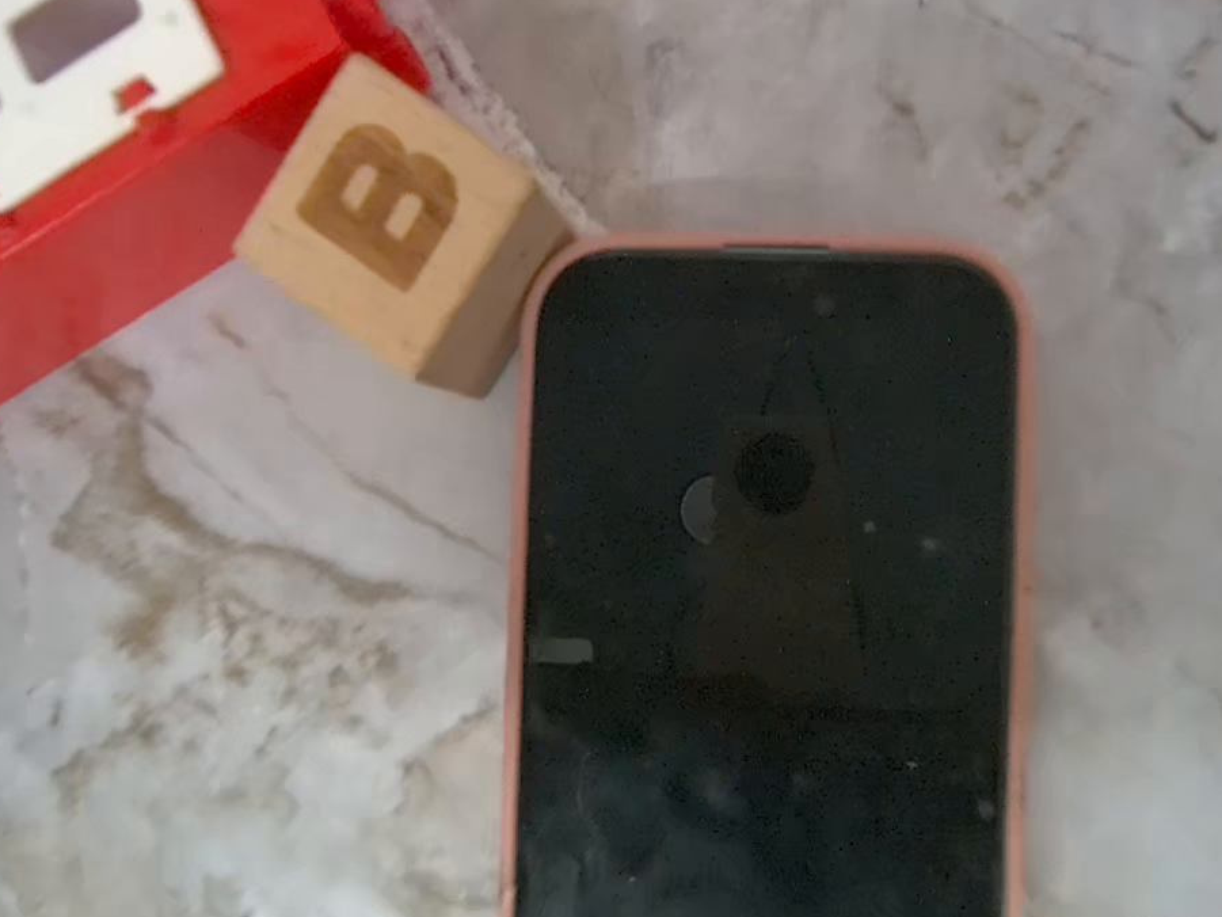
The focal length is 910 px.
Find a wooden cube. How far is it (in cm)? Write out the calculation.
Location: (407, 231)
Endpoints: (346, 332), (475, 137)
Apparent size = √((475 − 346)² + (332 − 137)²) = 234 px
True size ≈ 2.8 cm
Depth = focal length × true size / apparent size = 910 × 2.8 / 234 = 10.9 cm
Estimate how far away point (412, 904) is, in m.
0.144
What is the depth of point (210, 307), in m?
0.149
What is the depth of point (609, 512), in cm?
13.3
